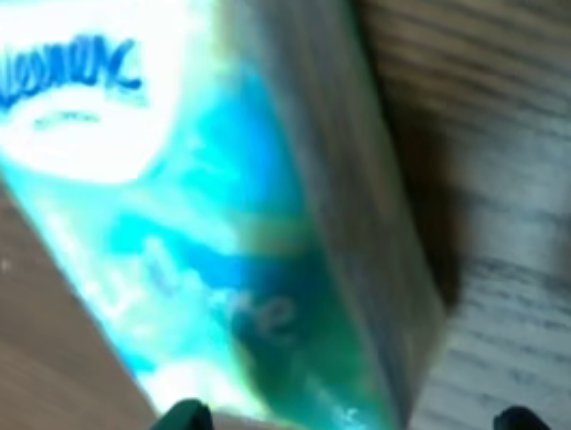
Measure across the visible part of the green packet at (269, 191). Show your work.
Real span: about 5.0 cm
Edges: (52, 253), (393, 157)
Span in pixels = sqrt((393 - 52)^2 + (253 - 157)^2) = 354 px
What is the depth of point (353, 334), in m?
0.092
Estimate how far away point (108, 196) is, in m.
0.085
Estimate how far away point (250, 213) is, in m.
0.081
